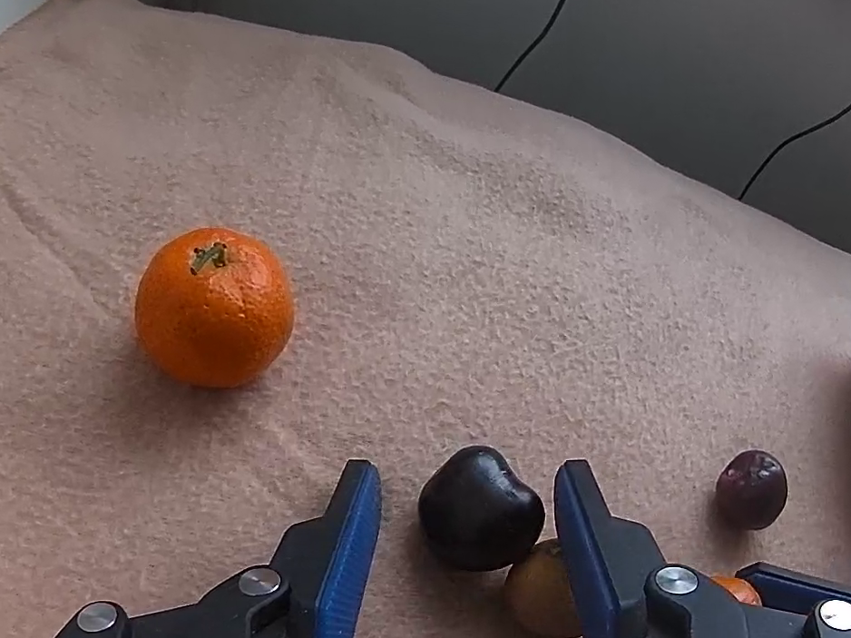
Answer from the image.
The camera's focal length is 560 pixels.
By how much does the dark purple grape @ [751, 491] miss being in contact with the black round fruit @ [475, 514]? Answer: 70 mm
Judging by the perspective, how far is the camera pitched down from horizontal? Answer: 49 deg
